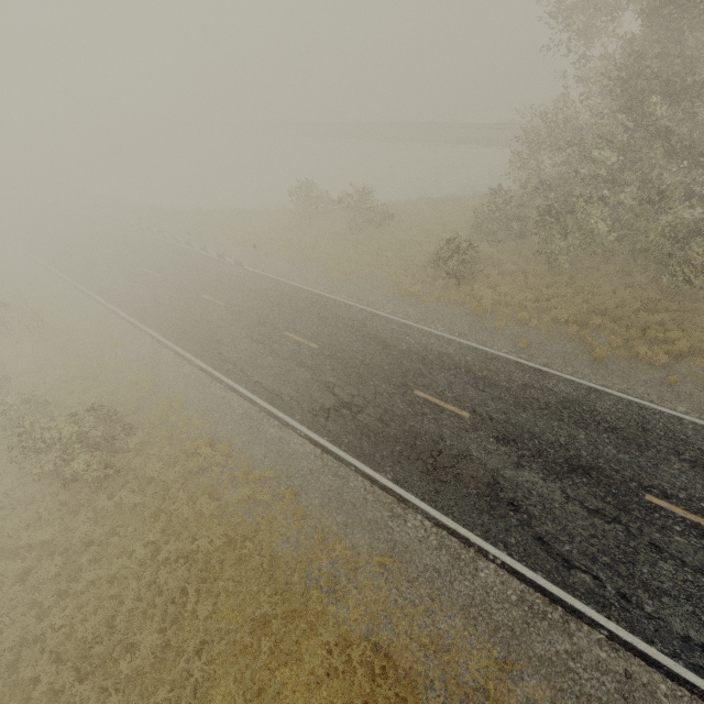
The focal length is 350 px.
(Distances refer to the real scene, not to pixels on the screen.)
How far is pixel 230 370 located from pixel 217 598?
902 cm

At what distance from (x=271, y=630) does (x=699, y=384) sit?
631 inches

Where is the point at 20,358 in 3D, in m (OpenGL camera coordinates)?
(-18.83, -0.34, -19.98)

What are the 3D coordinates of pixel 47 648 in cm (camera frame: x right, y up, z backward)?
(-817, -796, -945)

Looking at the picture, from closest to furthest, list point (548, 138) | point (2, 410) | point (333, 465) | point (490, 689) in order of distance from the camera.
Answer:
point (490, 689), point (333, 465), point (2, 410), point (548, 138)

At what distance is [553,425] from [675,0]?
12671mm

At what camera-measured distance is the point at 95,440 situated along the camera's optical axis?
1288 cm

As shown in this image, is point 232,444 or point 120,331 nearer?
point 232,444

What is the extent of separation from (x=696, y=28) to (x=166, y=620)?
2307 centimetres

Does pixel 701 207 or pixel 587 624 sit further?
pixel 701 207

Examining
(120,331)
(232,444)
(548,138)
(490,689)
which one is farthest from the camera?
(120,331)

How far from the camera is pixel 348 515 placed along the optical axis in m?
11.0

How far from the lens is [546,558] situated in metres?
9.23

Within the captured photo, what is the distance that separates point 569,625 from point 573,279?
14706 mm

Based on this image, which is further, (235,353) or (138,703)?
(235,353)

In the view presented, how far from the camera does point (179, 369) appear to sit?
17219mm

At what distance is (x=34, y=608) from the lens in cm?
1053
